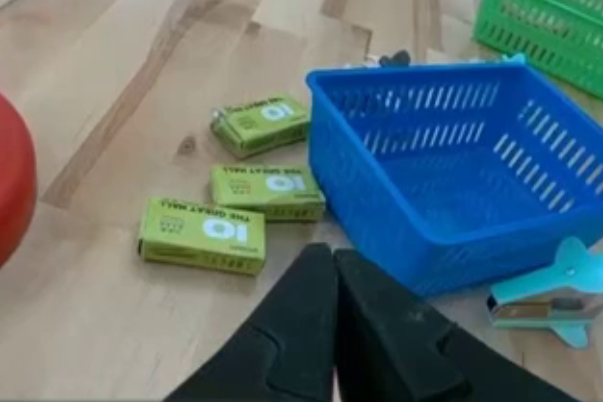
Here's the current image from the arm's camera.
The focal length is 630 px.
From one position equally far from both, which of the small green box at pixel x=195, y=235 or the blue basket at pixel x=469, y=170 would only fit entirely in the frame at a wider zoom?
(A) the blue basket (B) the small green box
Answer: A
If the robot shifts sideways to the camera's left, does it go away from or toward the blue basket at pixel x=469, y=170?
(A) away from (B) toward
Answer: A
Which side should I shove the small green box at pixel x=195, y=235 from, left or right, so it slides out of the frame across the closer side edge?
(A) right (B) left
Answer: A
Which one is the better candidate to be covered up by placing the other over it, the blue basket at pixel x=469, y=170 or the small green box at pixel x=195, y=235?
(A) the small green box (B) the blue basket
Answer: A
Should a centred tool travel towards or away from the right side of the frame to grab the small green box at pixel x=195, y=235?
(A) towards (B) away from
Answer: B
